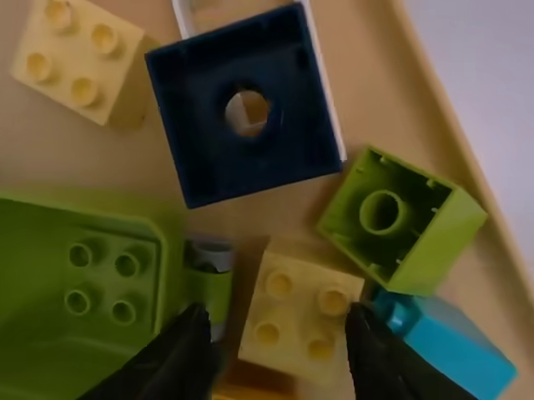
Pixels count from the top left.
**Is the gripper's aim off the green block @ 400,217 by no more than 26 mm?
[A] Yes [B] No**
B

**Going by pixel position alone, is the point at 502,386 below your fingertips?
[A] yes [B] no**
A

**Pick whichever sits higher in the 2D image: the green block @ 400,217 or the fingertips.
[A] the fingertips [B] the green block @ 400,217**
B

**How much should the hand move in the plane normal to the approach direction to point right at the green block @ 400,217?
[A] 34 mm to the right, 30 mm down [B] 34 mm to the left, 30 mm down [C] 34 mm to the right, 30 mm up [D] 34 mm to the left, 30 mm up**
C

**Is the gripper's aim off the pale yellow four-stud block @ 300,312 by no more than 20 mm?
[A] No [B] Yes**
B

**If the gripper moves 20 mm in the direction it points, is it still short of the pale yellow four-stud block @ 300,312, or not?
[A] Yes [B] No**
B

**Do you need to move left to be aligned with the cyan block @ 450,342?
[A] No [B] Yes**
A

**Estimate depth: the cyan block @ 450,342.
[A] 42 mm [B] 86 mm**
B

